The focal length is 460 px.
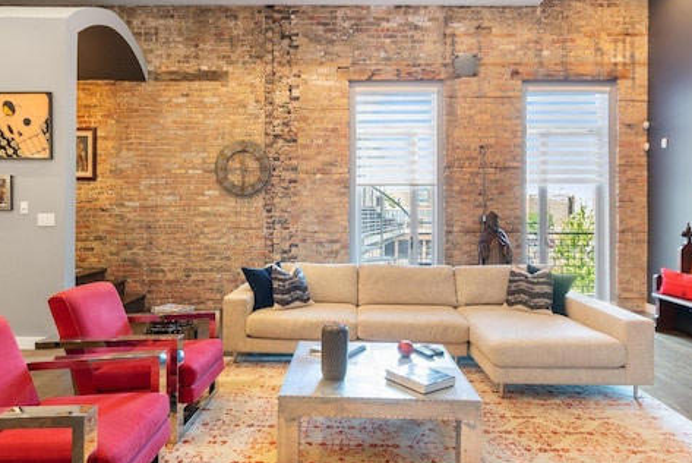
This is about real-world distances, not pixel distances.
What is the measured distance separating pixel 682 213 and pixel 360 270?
386cm

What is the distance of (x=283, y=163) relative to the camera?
5798 millimetres

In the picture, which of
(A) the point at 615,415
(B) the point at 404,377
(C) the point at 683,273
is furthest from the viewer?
(C) the point at 683,273

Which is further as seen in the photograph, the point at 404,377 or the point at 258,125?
the point at 258,125

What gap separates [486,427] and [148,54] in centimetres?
562

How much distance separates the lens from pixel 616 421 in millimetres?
2930

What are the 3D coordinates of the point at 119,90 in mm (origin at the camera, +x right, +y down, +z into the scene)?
(-2874, -1798, 5731)

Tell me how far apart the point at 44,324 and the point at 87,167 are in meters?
2.26

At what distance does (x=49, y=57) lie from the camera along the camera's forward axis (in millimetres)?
4168

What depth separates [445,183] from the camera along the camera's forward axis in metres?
5.80

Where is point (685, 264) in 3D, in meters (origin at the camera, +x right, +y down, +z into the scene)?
(3.71, 0.35, 4.99)

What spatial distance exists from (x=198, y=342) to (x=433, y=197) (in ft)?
12.1

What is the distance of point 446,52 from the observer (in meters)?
5.70

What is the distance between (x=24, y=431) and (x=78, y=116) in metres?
5.05

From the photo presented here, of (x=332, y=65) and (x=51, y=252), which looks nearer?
(x=51, y=252)

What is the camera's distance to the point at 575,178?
5886mm

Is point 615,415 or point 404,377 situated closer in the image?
point 404,377

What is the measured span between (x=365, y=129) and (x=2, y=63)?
151 inches

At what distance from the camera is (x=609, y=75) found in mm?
5710

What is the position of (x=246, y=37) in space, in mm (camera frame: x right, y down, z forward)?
(-1268, -2481, 5717)

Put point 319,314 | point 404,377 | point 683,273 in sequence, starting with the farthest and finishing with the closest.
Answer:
point 683,273, point 319,314, point 404,377

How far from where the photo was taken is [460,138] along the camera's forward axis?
5.76 m

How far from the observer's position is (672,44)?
17.3 feet
